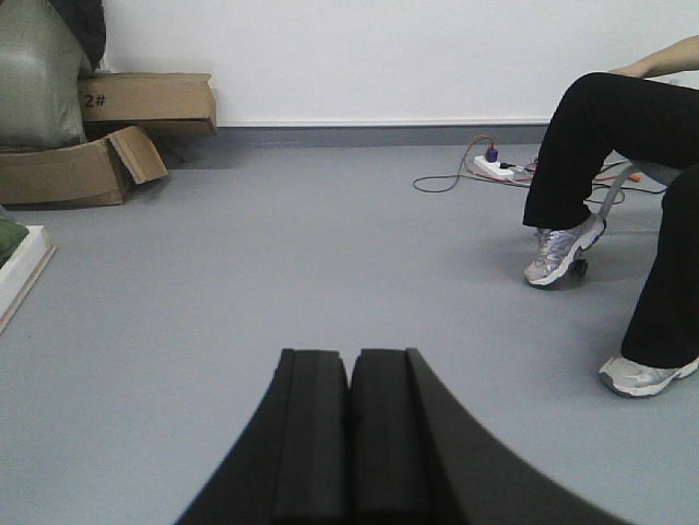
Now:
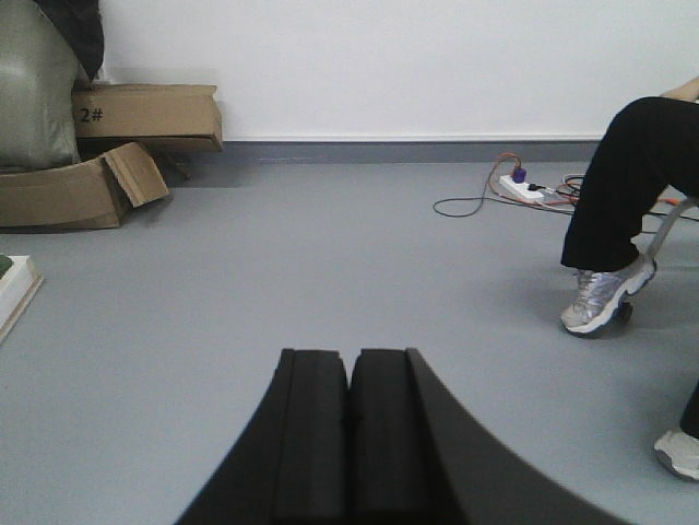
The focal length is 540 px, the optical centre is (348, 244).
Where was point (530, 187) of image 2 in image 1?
[501, 166]
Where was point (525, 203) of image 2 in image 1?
[497, 180]
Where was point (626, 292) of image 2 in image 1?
[580, 247]
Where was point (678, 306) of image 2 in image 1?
[630, 264]
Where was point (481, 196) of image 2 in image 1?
[456, 174]
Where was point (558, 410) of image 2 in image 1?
[519, 347]
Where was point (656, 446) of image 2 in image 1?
[601, 370]
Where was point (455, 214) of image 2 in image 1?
[434, 190]
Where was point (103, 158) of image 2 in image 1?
[107, 138]
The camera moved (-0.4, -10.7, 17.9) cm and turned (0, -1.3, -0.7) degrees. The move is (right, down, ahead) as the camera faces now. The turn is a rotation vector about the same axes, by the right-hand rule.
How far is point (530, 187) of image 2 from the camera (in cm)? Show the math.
Same point in image 1: (501, 166)
Lens distortion: small
Corrected for the turn = (501, 166) rotated by (0, 1.3, 0.7) degrees = (515, 167)
Parallax in y = 167 - 187 = -20 px
Pixels from centre = 167 - 244 = -77 px
Depth = (focal length * move down - pixels from centre * move ahead) / parallax = (540 * (-10.7) - (-77) * 17.9) / (-20) = (-5778 - (-1378.3)) / (-20) = -4399.7 / (-20) = 220.0 cm
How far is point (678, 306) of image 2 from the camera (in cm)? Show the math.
Same point in image 1: (630, 264)
Lens distortion: small
Corrected for the turn = (630, 264) rotated by (0, 1.3, 0.7) degrees = (646, 268)
Parallax in y = 268 - 306 = -38 px
Pixels from centre = 268 - 244 = 24 px
Depth = (focal length * move down - pixels from centre * move ahead) / parallax = (540 * (-10.7) - 24 * 17.9) / (-38) = (-5778 - 429.6) / (-38) = -6207.6 / (-38) = 163.4 cm
